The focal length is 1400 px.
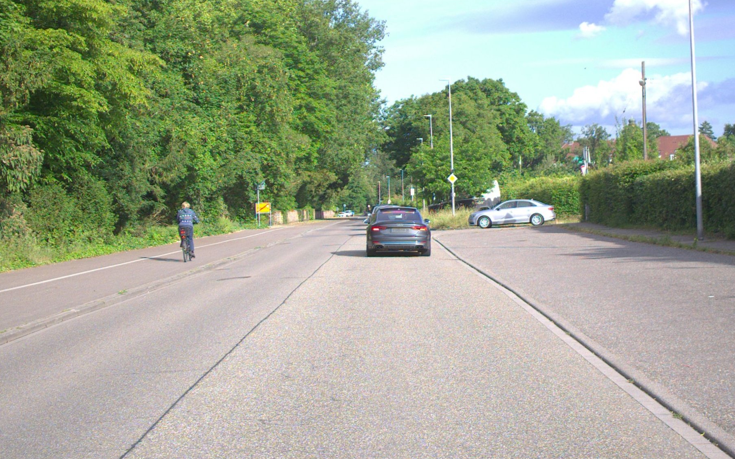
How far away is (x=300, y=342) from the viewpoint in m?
15.0

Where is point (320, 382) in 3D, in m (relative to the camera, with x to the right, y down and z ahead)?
(-0.40, 1.27, 11.62)

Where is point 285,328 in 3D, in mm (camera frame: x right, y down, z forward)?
(-992, 1184, 16846)

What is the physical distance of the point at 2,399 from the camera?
11380mm

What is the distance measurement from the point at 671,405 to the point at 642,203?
4029 centimetres

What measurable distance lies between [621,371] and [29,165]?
25.1 metres

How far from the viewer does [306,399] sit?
420 inches

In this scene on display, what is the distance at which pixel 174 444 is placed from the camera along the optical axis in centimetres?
860

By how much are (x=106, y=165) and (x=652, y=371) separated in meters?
40.4

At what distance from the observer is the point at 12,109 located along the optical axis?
33066 mm

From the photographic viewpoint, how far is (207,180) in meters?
63.4

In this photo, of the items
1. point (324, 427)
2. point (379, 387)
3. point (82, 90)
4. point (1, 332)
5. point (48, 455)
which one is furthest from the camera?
point (82, 90)

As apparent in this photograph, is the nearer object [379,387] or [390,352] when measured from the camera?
[379,387]

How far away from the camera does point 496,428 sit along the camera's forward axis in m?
9.32

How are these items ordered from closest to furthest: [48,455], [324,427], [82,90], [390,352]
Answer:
[48,455] < [324,427] < [390,352] < [82,90]

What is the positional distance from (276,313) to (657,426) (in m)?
10.3

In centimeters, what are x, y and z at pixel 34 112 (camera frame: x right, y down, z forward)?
(-964, -338, 4036)

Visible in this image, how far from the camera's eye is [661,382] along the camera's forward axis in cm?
1171

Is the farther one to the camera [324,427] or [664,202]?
[664,202]

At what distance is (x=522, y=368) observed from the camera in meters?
12.8

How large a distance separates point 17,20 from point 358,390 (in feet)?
74.7

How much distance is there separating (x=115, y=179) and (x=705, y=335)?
38.9 m

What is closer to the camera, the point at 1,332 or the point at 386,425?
the point at 386,425
